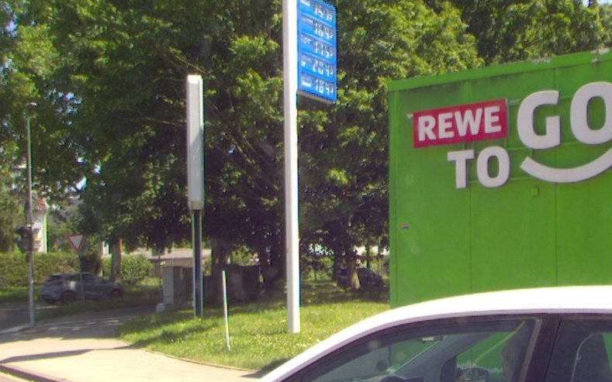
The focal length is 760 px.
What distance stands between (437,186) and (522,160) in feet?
3.86

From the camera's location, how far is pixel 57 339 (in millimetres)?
17107

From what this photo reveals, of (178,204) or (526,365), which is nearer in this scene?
(526,365)

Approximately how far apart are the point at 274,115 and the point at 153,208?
648 centimetres

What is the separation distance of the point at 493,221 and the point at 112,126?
1521 centimetres

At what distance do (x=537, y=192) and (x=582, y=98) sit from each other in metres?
1.16

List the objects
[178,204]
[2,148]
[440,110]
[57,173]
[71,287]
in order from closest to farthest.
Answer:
1. [440,110]
2. [178,204]
3. [71,287]
4. [57,173]
5. [2,148]

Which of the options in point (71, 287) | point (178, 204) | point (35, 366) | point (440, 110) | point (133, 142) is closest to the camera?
point (440, 110)

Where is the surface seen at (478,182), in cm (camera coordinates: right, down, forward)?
(219, -10, 953)

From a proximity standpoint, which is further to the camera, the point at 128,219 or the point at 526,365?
the point at 128,219

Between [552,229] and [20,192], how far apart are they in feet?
210

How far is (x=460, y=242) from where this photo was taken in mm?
9672

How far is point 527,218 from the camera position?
30.2ft

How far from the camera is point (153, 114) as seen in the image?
24.6 m

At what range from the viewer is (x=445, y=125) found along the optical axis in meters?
9.81

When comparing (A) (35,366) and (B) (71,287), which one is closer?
(A) (35,366)

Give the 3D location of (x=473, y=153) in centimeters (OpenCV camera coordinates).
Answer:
(212, -45, 954)

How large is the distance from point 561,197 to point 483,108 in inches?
57.0

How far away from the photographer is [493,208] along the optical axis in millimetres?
9446

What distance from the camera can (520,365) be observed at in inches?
100

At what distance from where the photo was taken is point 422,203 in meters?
10.0

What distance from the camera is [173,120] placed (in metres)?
23.8

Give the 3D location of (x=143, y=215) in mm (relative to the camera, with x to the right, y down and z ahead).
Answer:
(-4679, 717, 22465)
